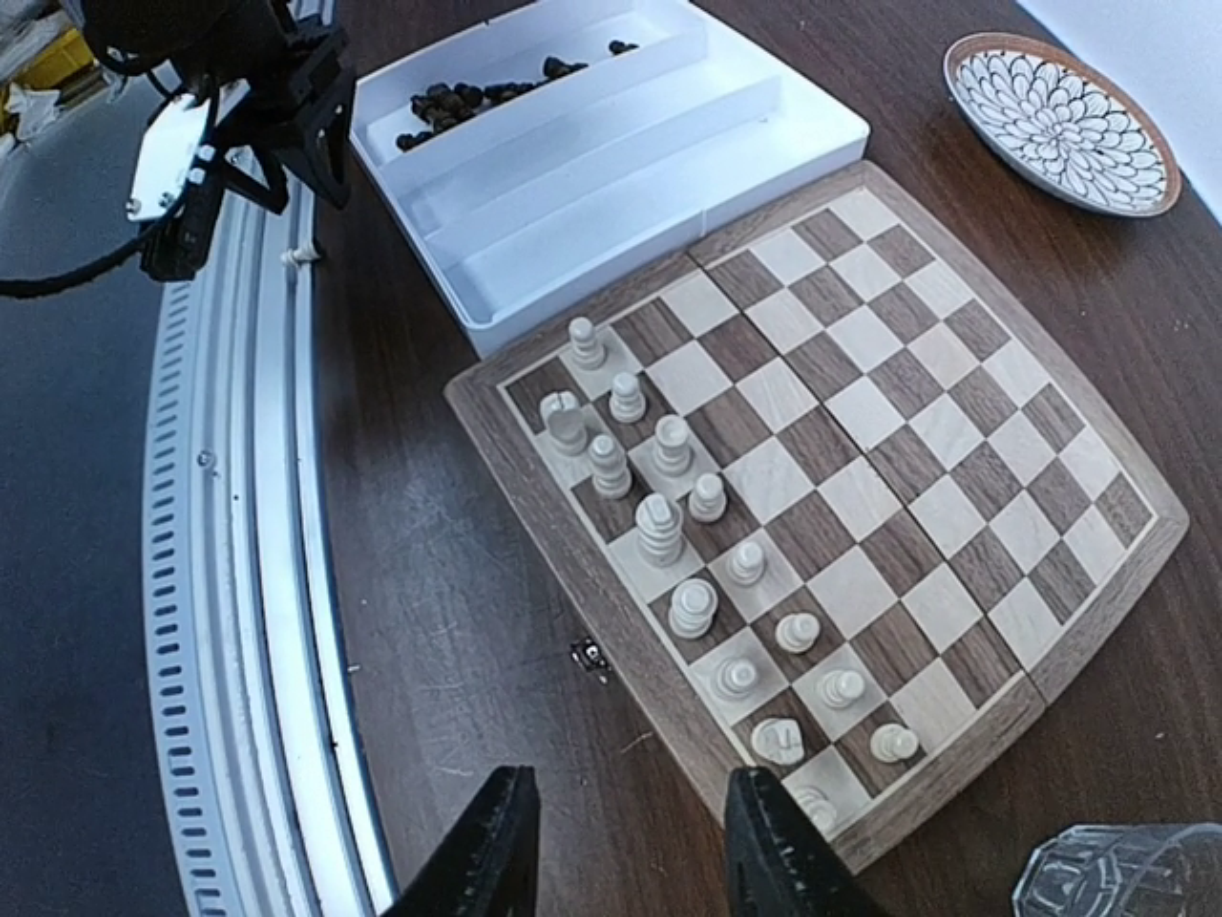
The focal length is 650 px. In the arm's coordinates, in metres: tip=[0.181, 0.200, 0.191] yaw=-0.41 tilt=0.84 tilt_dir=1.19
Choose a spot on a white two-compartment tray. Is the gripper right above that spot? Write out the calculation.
White two-compartment tray: pixel (631, 157)
Going straight down, the gripper lands at: (647, 756)
Offset right in the picture: about 0.000 m
Offset up in the picture: about 0.331 m
Picture right, in the arm's axes = (cos(yaw), sin(yaw)) = (cos(-0.41), sin(-0.41)) = (0.917, -0.399)
Picture up, in the arm's axes = (-sin(yaw), cos(yaw)) = (0.399, 0.917)
Move = offset right * picture right + offset up * picture up = 0.000 * (0.917, -0.399) + 0.331 * (0.399, 0.917) = (0.132, 0.304) m
Goal = tip + move = (0.181, 0.200) + (0.132, 0.304) = (0.313, 0.504) m
Length of the move = sqrt(0.132^2 + 0.304^2) = 0.331 m
Lined up (within 0.02 m)? 0.331 >= 0.02, so no
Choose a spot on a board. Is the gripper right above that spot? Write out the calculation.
Board: pixel (944, 497)
Going straight down, the gripper lands at: (647, 756)
Offset right in the picture: about 0.138 m
Offset up in the picture: about 0.102 m
Picture right, in the arm's axes = (cos(yaw), sin(yaw)) = (cos(-0.41), sin(-0.41)) = (0.917, -0.399)
Picture up, in the arm's axes = (-sin(yaw), cos(yaw)) = (0.399, 0.917)
Move = offset right * picture right + offset up * picture up = 0.138 * (0.917, -0.399) + 0.102 * (0.399, 0.917) = (0.167, 0.038) m
Goal = tip + move = (0.181, 0.200) + (0.167, 0.038) = (0.348, 0.238) m
Length of the move = sqrt(0.167^2 + 0.038^2) = 0.171 m
Lined up (within 0.02 m)? 0.171 >= 0.02, so no
